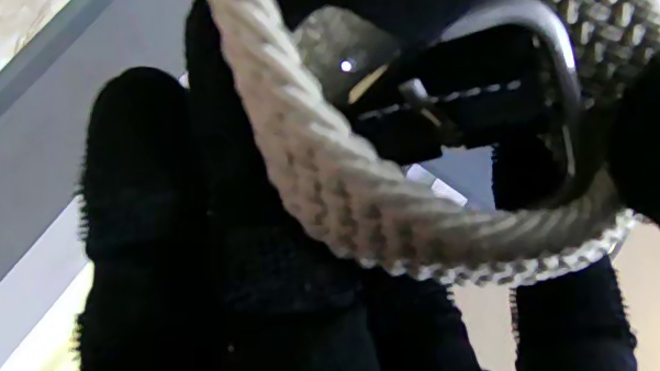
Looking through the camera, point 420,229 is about 0.077 m away.
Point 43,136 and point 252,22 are 0.369 m apart.
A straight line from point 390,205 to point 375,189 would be 0.003 m long.
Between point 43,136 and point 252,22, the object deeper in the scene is point 43,136.
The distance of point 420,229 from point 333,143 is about 0.016 m.
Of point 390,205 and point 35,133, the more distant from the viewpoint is point 35,133.
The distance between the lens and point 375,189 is 0.076 m.
